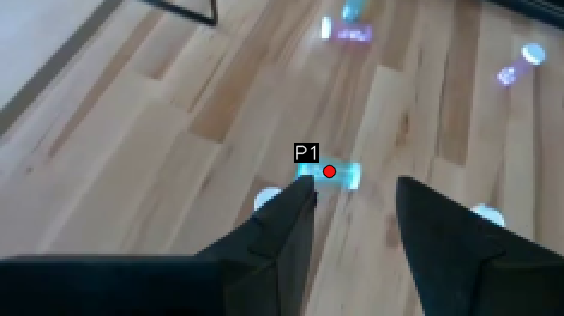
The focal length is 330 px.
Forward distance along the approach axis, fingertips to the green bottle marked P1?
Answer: Looks like 21.6 cm.
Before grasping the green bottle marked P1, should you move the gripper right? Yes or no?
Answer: No
